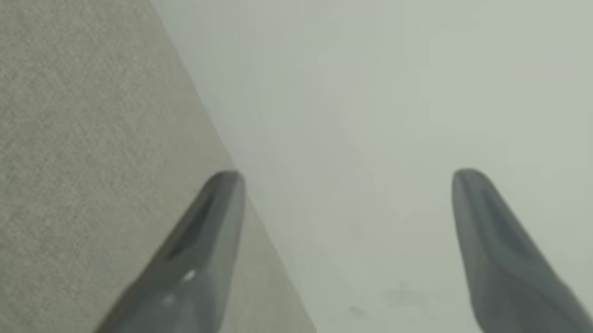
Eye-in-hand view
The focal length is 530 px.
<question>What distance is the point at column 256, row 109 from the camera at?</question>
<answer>approximately 26.7 inches</answer>
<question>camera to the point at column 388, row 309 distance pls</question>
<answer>approximately 37.3 inches</answer>
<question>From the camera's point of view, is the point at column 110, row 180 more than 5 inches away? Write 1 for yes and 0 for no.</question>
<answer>1</answer>
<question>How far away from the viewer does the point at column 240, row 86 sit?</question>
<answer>approximately 25.9 inches</answer>
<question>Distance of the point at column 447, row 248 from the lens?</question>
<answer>approximately 33.2 inches</answer>
